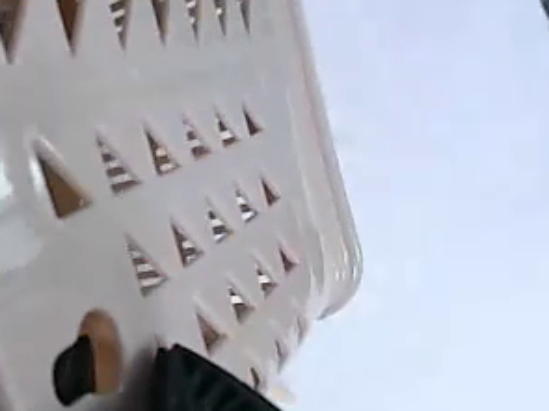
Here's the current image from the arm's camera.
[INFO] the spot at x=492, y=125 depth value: 36.8 centimeters
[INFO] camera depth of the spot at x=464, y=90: 35.8 centimeters
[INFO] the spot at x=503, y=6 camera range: 37.9 centimeters
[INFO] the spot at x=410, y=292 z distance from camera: 33.0 centimeters
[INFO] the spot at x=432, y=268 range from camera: 33.9 centimeters
